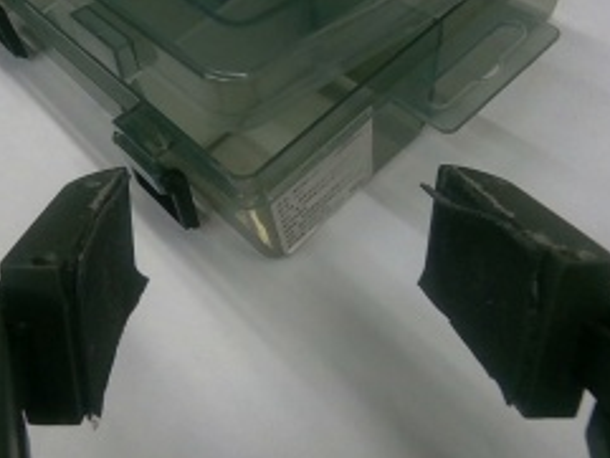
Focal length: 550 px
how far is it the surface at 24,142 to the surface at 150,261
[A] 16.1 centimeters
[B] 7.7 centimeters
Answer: B
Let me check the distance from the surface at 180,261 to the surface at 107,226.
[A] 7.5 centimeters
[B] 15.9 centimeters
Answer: A
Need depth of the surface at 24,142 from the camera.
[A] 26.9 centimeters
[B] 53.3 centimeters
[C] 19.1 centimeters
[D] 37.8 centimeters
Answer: C
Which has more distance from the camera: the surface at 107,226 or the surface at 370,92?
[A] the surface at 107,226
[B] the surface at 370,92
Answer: B
